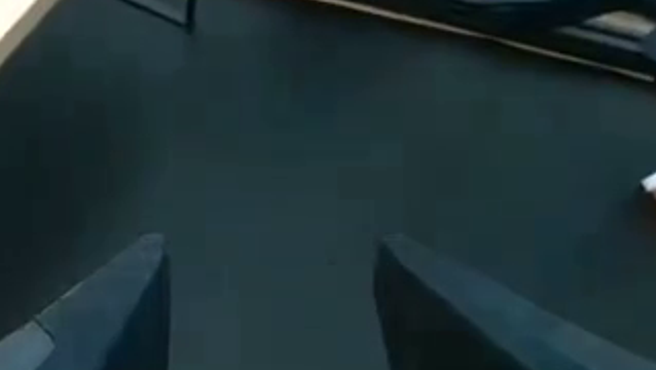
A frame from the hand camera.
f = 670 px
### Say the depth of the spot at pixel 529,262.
16 inches

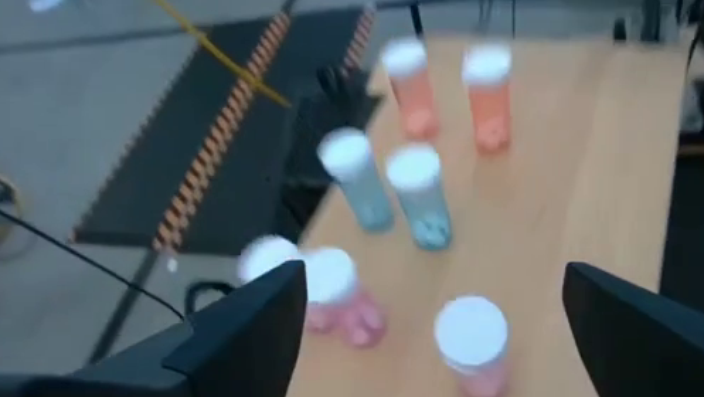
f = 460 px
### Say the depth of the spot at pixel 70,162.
89 inches

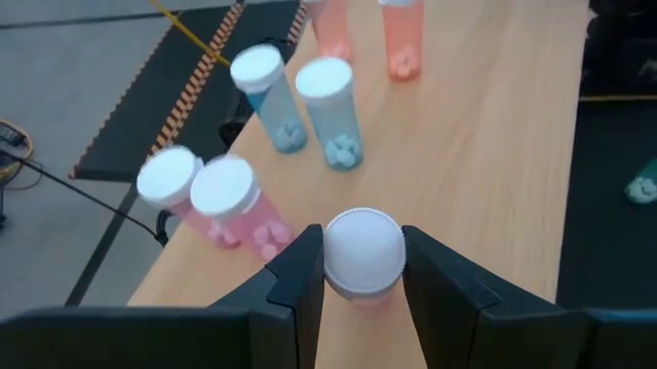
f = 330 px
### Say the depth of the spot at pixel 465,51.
9 inches

